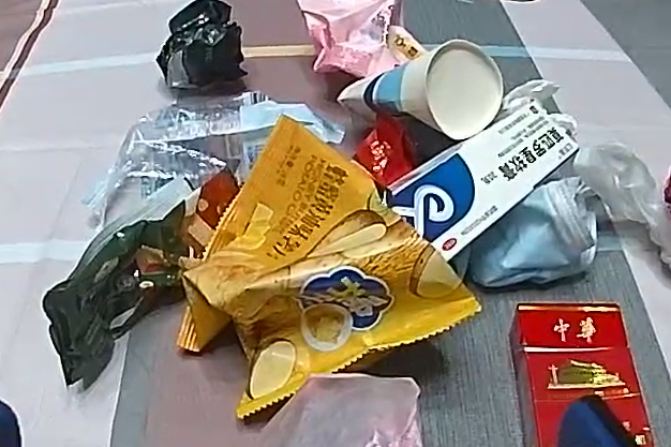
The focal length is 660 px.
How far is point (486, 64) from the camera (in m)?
0.352
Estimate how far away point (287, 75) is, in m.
0.491
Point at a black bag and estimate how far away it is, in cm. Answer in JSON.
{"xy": [204, 43], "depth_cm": 44.2}
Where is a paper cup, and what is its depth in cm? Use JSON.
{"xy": [435, 86], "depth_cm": 34.7}
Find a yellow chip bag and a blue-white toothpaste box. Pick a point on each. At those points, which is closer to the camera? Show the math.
Yellow chip bag: at (313, 268), depth ≈ 27.3 cm
Blue-white toothpaste box: at (485, 177), depth ≈ 32.3 cm
Depths: 27.3 < 32.3
Closer to the camera: yellow chip bag
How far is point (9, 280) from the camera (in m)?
0.361
